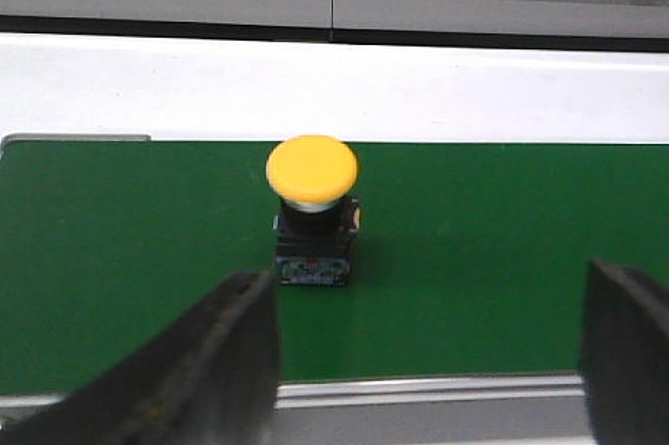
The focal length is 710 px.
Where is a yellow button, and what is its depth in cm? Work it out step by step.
Pixel: (309, 167)
Edge pixels: (266, 169), (357, 169)
Span in the image = 357 − 266 = 91 px
Physical span ≈ 3.8 cm
Depth = focal length × physical span / span in the image = 710 × 3.8 / 91 = 29.6 cm
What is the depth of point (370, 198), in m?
0.39
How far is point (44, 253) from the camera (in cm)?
34.7
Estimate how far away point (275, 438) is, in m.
0.37
